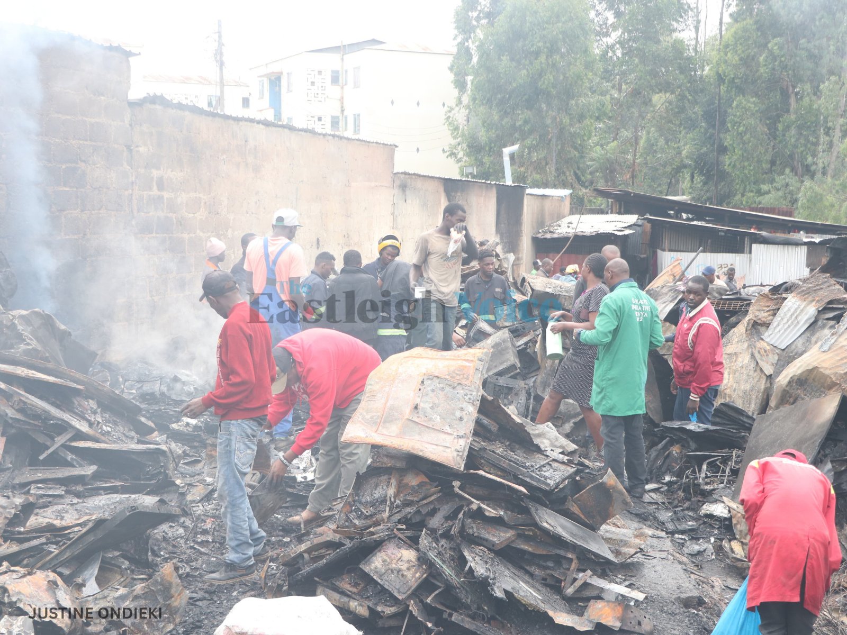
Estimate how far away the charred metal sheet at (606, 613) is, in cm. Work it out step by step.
Edge pixels: (587, 606), (622, 619)
True size ≈ 21.9 cm
Size in pixels = √((622 − 587)² + (619 − 606)²) = 37 px
Focal length ≈ 650 px
Distance = focal length × true size ÷ size in pixels = 650 × 21.9 ÷ 37 = 384.7 cm
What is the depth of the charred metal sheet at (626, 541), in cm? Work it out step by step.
Edge pixels: (599, 534), (648, 534)
True size ≈ 36.5 cm
Size in pixels = 648 − 599 = 49 px
Distance = focal length × true size ÷ size in pixels = 650 × 36.5 ÷ 49 = 484.2 cm
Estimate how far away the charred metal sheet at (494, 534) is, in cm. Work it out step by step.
Edge pixels: (464, 524), (516, 537)
True size ≈ 34.0 cm
Size in pixels = √((516 − 464)² + (537 − 524)²) = 54 px
Distance = focal length × true size ÷ size in pixels = 650 × 34.0 ÷ 54 = 409.3 cm
